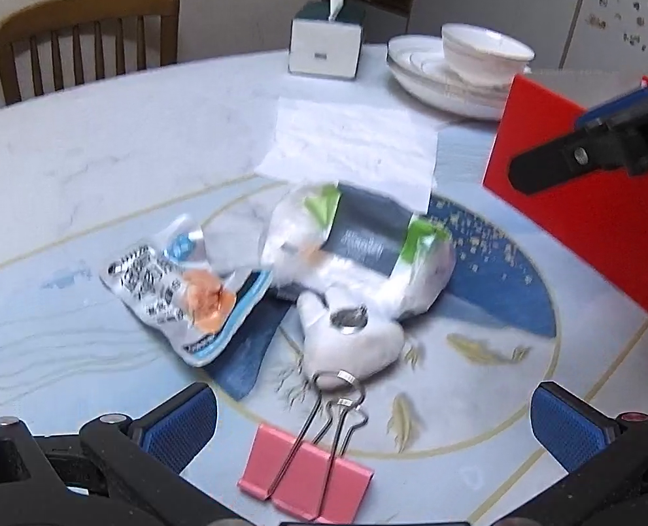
Can you measure the bench located at (21, 175) to the snack packet located at (178, 293) (cm)? Format: JSON
=> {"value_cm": 23.6}
Need depth of the spot at (357, 422) from the camera. (Unit: cm) Format: JSON
=> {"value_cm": 22.8}
Checking: how far is the snack packet located at (178, 293) from my camera right now (cm)? Format: JSON
=> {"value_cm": 26.5}
Camera distance of the pink binder clip located at (307, 480) (cm)? Format: JSON
=> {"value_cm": 18.4}
